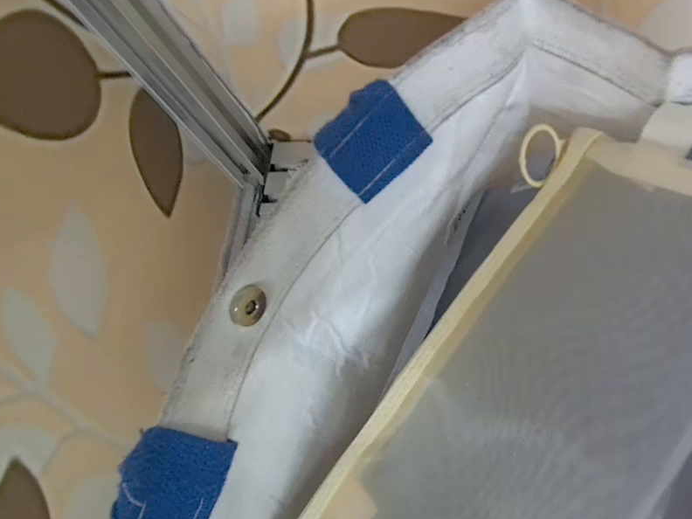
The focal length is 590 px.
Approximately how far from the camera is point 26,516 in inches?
15.32

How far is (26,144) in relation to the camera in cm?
39.8

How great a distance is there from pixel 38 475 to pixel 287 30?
0.31 meters

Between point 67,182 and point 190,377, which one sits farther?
point 67,182

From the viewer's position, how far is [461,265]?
268mm

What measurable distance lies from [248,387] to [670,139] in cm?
18.6

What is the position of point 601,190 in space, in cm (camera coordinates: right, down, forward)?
(9.8, -2.5, 21.0)

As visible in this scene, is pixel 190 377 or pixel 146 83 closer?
pixel 190 377

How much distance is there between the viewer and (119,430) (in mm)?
455

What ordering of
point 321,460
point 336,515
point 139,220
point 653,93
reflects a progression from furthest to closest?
point 139,220 > point 321,460 > point 336,515 > point 653,93

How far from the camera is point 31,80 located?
401 mm

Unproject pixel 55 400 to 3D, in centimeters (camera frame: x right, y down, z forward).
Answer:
(-16.9, 8.2, 40.8)

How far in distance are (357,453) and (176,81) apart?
1.103 feet

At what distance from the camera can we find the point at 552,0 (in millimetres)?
211

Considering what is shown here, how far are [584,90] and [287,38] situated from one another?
0.892ft

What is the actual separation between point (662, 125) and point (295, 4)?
0.926ft

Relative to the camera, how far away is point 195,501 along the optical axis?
8.36 inches

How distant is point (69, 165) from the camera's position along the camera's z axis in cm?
42.5

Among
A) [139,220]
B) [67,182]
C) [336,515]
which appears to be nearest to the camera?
[336,515]

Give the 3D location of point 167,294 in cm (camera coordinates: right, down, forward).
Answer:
(-13.0, 2.7, 50.3)

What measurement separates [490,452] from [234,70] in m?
0.38

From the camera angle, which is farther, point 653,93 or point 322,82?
point 322,82

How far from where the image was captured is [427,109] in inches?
9.37
